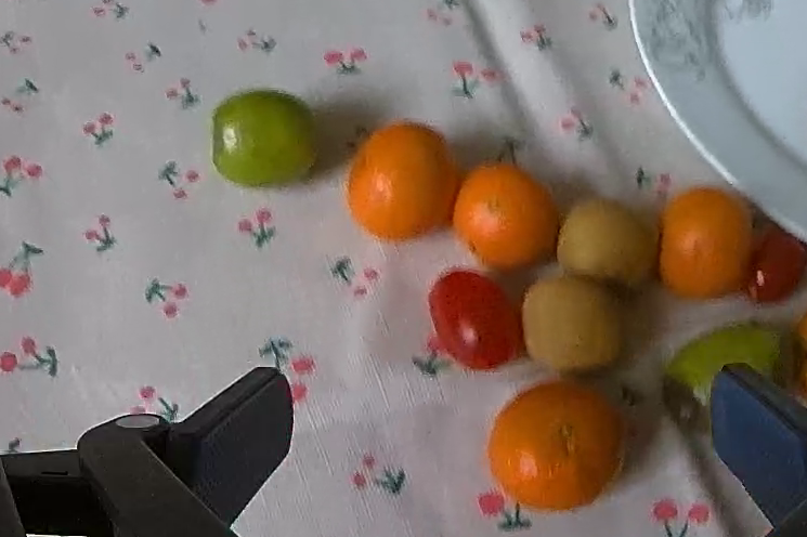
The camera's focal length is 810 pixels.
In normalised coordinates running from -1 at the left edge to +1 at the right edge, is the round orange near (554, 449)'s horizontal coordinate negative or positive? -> positive
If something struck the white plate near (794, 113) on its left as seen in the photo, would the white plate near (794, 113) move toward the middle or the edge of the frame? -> the edge
